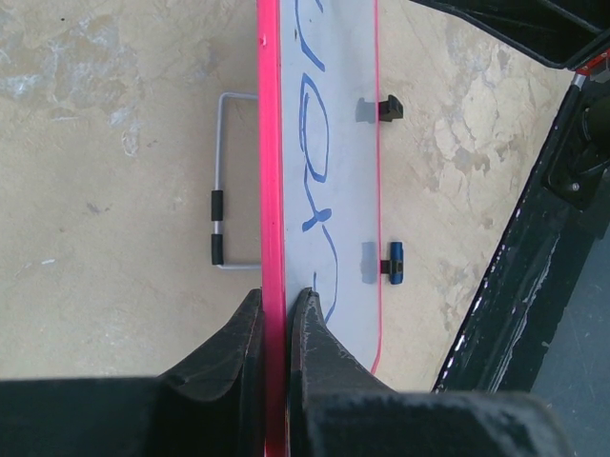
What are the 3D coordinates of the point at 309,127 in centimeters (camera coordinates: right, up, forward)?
(0.2, 3.8, 15.4)

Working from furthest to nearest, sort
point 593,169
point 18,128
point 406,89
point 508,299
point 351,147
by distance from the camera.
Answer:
point 593,169
point 508,299
point 406,89
point 18,128
point 351,147

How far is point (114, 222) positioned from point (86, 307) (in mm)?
72

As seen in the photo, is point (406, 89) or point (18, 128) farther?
point (406, 89)

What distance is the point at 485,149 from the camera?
1.454 ft

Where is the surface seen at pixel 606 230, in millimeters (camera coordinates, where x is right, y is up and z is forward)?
(364, -3, 487)

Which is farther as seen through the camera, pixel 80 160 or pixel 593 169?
pixel 593 169

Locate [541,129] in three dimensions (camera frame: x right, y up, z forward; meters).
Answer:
(0.272, 0.114, 0.466)

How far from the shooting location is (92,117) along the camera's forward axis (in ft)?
1.074

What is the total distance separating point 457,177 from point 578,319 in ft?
0.753

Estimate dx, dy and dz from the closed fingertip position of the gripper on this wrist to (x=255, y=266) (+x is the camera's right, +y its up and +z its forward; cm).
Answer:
(-3.6, -0.8, 21.6)

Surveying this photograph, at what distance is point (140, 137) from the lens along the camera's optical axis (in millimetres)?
338

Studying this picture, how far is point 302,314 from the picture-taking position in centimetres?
11.5

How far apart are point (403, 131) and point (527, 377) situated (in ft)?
1.001

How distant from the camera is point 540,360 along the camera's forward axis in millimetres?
456

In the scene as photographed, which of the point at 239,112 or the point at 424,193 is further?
the point at 424,193

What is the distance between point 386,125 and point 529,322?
0.890ft

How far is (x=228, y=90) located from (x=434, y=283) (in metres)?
0.275

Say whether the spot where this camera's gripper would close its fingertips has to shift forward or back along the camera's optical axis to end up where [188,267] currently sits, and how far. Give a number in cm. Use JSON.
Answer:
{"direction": "forward", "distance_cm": 20.1}

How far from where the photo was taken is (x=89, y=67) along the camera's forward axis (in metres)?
0.327

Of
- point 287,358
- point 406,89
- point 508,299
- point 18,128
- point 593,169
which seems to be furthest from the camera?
point 593,169

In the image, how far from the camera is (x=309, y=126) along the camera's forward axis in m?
0.154

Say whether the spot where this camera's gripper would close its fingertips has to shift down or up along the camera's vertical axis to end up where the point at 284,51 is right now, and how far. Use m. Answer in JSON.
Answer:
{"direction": "up", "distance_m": 0.079}

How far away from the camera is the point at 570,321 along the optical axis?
0.469 meters

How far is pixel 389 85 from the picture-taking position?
408mm

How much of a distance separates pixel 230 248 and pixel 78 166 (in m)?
0.137

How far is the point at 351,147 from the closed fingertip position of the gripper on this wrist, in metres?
0.128
